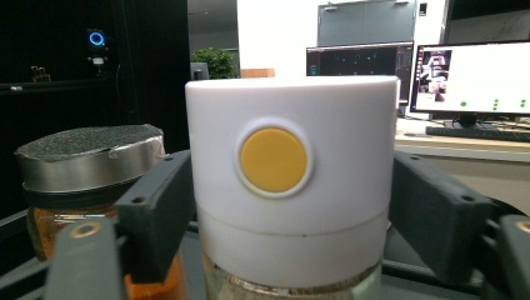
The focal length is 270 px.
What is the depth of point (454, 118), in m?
1.562
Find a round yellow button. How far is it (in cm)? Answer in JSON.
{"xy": [273, 160], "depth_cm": 6.1}
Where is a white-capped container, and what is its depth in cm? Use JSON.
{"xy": [290, 181], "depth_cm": 6.2}
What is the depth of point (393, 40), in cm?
287.2
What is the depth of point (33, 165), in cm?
11.7
